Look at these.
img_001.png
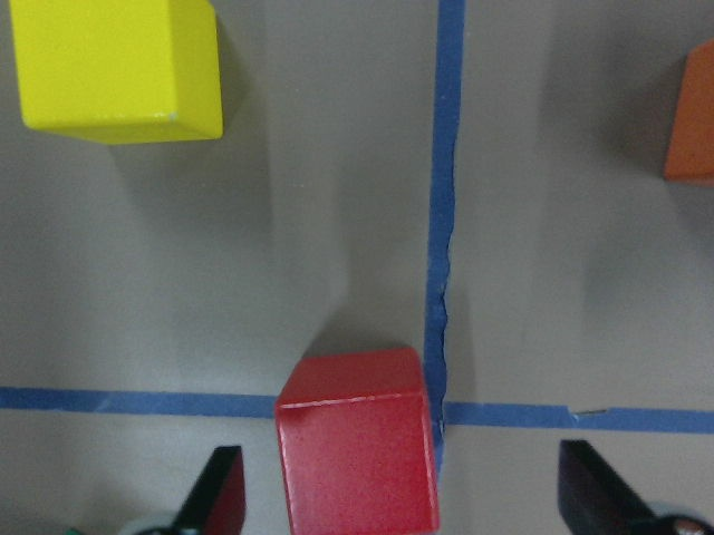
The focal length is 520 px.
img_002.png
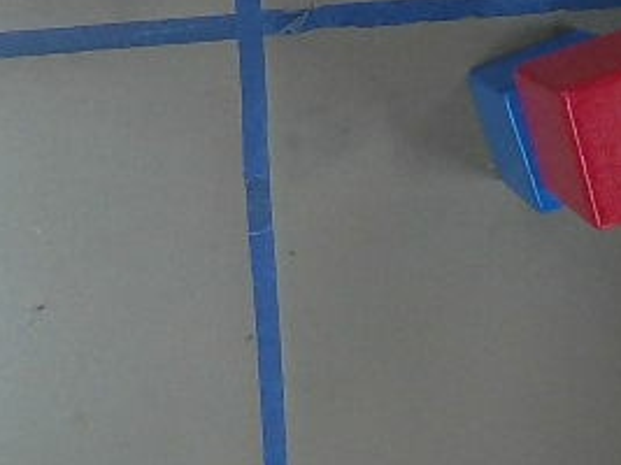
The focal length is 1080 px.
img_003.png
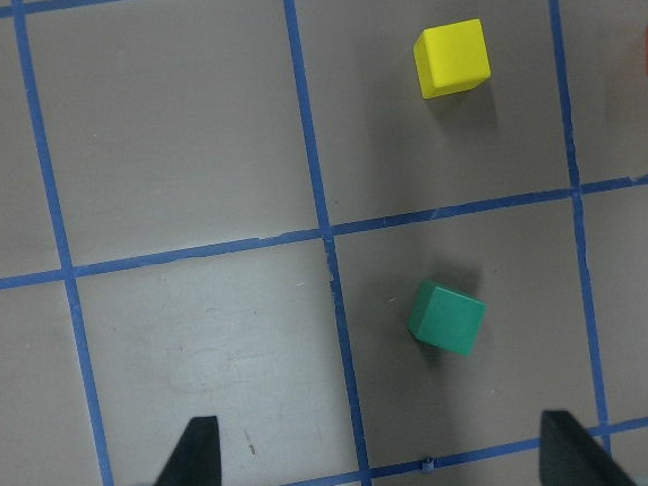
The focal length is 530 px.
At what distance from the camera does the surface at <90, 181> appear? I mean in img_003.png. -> Close to 478 mm.
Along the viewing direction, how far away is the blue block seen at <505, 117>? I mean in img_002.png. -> Roughly 392 mm.
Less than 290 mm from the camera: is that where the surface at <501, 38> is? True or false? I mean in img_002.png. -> False.
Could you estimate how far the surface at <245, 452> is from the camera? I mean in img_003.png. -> I'd estimate 501 mm.
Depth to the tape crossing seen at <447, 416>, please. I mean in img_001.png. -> It's 212 mm away.
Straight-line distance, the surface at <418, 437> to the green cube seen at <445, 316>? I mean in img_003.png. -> It comes to 139 mm.
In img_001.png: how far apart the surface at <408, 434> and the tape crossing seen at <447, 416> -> Roughly 53 mm.
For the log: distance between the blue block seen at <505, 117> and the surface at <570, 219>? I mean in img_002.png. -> It comes to 82 mm.
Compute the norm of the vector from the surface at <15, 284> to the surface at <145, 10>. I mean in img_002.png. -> I get 124 mm.
